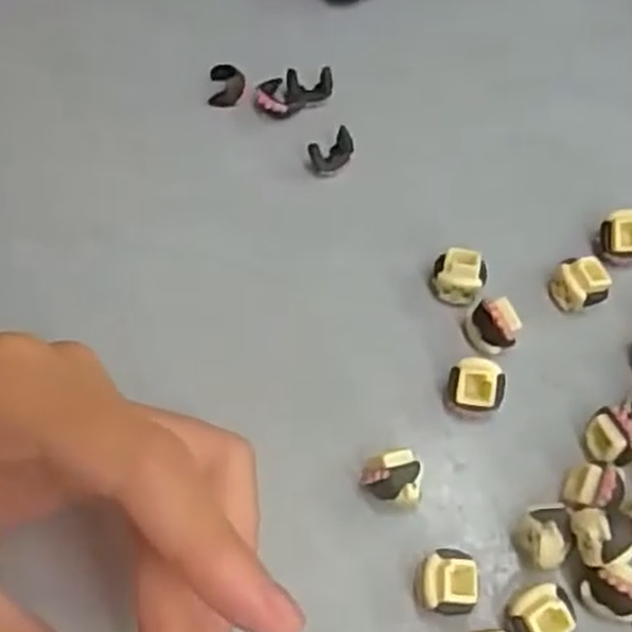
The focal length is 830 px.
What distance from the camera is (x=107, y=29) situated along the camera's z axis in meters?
0.31

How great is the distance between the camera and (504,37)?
302mm

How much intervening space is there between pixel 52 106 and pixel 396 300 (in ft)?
0.46

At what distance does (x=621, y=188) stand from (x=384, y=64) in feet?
0.31

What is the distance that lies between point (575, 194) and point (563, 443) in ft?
0.29

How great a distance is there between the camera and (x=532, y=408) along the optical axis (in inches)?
9.52

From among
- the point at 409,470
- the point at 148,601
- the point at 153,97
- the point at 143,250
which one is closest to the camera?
the point at 148,601

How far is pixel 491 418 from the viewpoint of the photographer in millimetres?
240

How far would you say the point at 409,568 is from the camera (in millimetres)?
223

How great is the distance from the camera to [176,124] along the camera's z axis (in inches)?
11.49

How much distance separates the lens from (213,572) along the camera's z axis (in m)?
0.15

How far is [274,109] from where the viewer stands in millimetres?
287

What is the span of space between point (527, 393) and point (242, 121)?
0.447ft

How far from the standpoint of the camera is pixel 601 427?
0.744ft

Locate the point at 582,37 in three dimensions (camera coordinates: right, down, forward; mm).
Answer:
(98, -102, 300)

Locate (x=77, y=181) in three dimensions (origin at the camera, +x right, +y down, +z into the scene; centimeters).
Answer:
(-7.7, -4.4, 27.9)

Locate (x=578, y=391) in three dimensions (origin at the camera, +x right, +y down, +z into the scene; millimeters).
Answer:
(79, 23, 244)

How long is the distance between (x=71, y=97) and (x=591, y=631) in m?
0.24

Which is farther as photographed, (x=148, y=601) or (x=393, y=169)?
(x=393, y=169)

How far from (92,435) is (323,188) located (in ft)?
0.45

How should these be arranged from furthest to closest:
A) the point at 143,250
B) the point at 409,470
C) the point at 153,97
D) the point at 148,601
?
the point at 153,97
the point at 143,250
the point at 409,470
the point at 148,601

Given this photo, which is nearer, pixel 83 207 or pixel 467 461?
pixel 467 461

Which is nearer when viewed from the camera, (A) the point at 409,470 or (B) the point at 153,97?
(A) the point at 409,470
